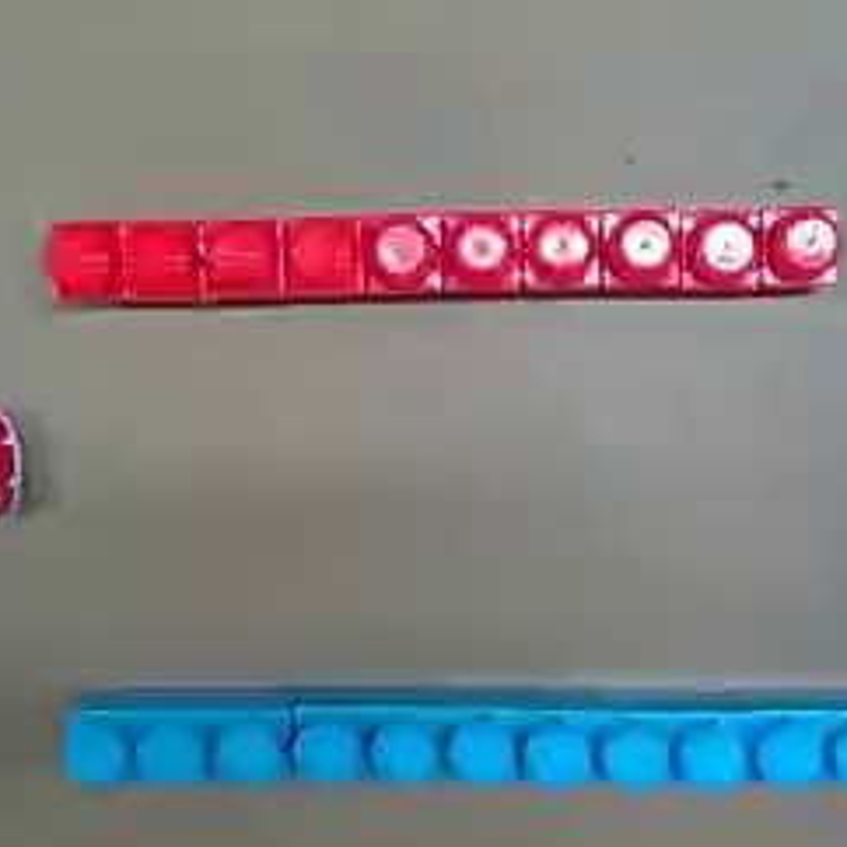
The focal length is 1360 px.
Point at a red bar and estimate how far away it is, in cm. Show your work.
Location: (554, 250)
Opposite edges: (47, 264), (841, 249)
Apparent size = √((841 - 47)² + (264 - 249)²) = 794 px
Actual size ≈ 30.4 cm
Depth = focal length × actual size / apparent size = 1360 × 30.4 / 794 = 52.1 cm
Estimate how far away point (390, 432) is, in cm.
58.1
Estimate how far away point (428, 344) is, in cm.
57.5
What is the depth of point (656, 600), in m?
0.59
